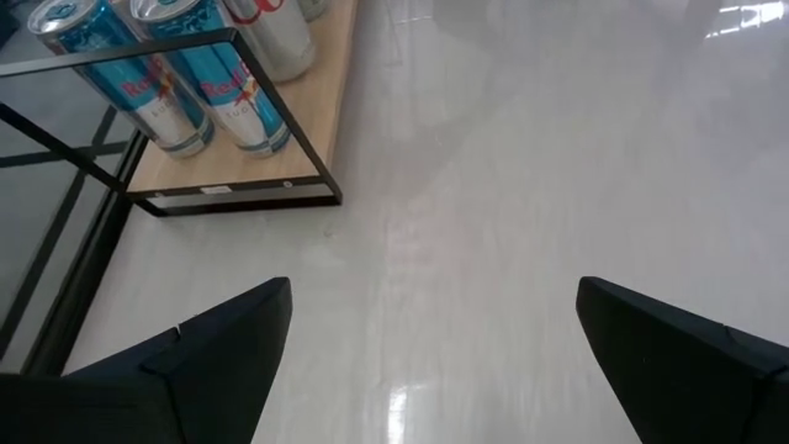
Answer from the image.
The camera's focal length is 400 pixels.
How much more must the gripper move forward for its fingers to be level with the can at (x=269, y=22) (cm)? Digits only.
28.3
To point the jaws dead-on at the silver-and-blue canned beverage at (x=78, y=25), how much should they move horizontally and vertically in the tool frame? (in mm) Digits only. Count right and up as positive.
[-226, 91]
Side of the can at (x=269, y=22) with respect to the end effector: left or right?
left
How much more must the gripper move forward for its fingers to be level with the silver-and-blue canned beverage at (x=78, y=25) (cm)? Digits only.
19.8
